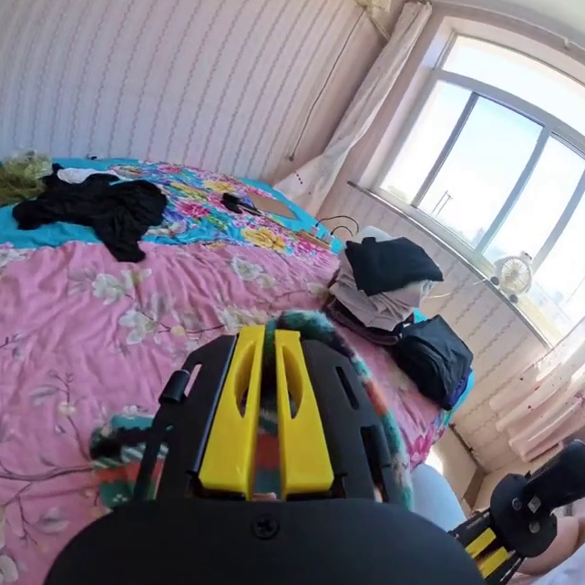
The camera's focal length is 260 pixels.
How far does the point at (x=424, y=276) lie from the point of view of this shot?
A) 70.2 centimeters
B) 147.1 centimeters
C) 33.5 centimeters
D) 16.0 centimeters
A) 70.2 centimeters
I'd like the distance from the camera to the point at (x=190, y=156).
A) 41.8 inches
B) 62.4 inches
B) 62.4 inches
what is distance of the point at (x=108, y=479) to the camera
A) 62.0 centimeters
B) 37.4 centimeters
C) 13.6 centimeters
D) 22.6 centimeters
D) 22.6 centimeters
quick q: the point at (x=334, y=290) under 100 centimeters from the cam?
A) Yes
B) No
A) Yes
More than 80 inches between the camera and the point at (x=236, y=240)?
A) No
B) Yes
A) No
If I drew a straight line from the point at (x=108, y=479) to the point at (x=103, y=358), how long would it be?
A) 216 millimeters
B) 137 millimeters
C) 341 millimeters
A) 216 millimeters
